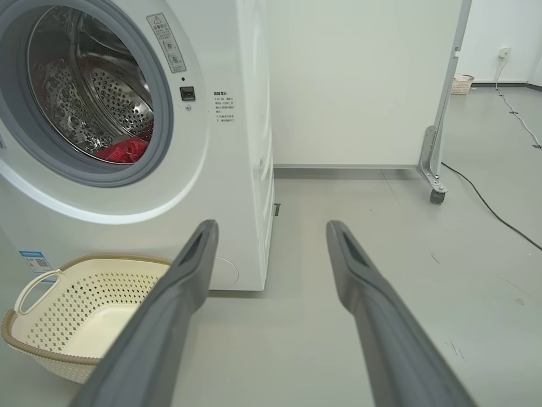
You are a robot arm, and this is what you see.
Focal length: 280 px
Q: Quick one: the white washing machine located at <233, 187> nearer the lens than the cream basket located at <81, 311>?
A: Yes
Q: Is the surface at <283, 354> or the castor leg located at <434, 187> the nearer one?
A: The surface at <283, 354>
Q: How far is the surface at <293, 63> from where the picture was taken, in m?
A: About 0.907 meters
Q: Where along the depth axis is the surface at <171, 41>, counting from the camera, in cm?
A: About 38.7 centimeters
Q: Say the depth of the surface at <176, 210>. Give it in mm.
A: About 504 millimeters
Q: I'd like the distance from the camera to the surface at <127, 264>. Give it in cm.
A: About 55.5 centimeters
